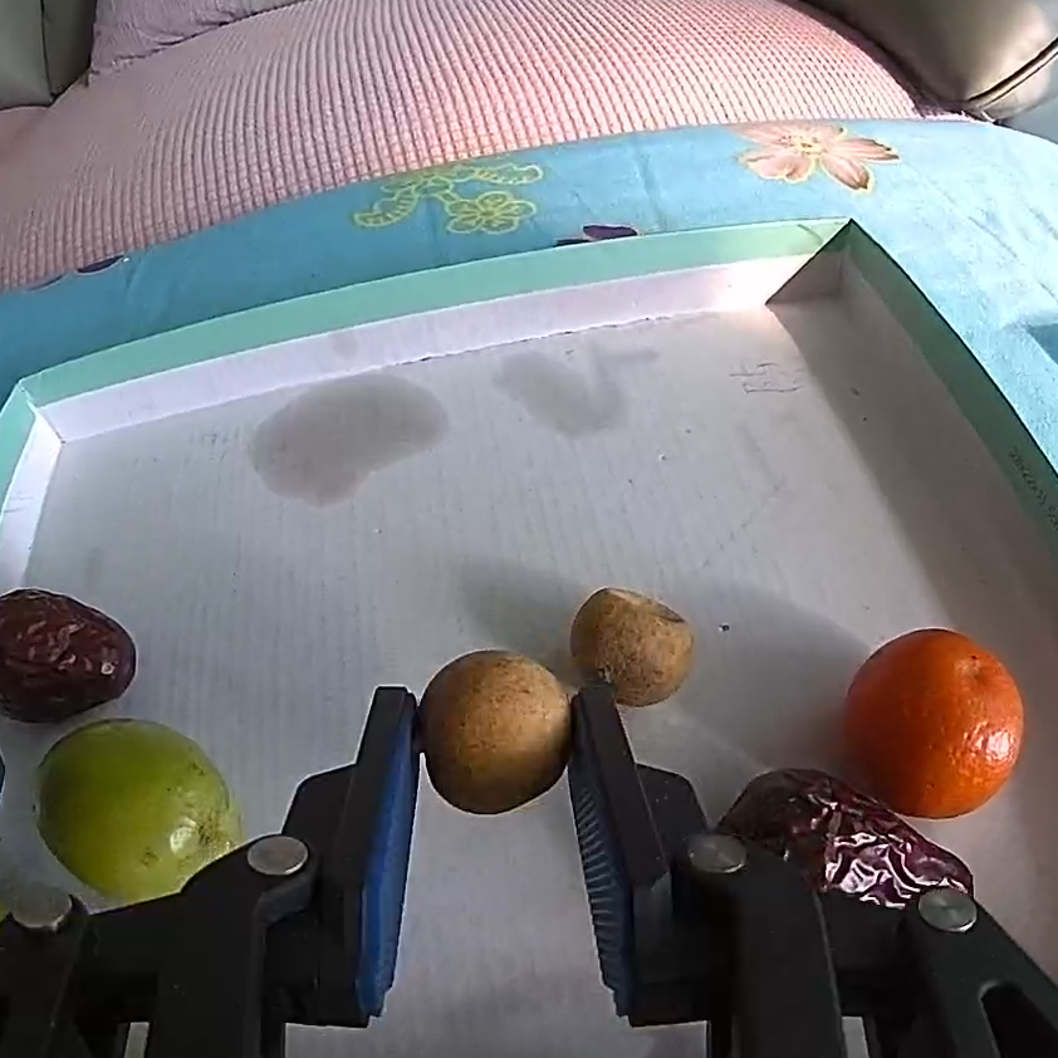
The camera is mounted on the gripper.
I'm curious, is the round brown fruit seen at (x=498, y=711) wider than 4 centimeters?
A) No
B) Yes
A

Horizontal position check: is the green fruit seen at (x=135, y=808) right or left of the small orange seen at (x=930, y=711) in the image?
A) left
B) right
A

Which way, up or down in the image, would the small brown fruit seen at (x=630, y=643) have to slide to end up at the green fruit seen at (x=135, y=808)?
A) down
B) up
A

